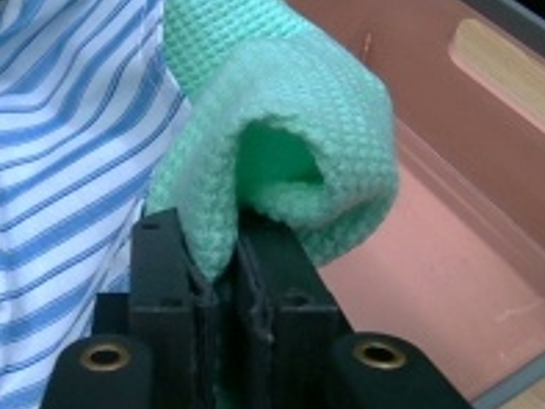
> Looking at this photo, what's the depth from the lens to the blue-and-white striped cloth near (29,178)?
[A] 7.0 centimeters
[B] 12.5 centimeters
B
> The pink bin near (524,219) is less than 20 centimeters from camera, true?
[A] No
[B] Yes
A
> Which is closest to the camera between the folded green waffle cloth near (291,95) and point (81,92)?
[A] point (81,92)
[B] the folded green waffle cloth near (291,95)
B
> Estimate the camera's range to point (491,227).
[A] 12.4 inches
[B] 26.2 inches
A
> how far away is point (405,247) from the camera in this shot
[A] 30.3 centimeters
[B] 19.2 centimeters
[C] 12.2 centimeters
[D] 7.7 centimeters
A
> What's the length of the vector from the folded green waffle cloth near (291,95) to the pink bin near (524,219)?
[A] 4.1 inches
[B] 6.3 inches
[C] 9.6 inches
C
